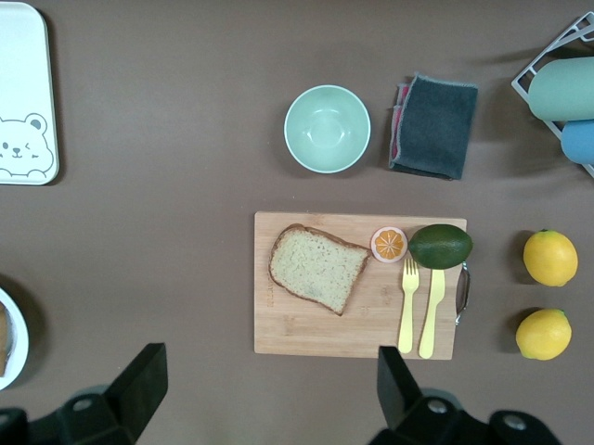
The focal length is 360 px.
In image terms, to be aligned with the gripper, the bread slice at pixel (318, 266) must travel to the left.
Seen from the camera, the offset of the cutting board at pixel (291, 324) from the bread slice at pixel (318, 266) is 4 centimetres to the left, 10 centimetres down and 3 centimetres forward.
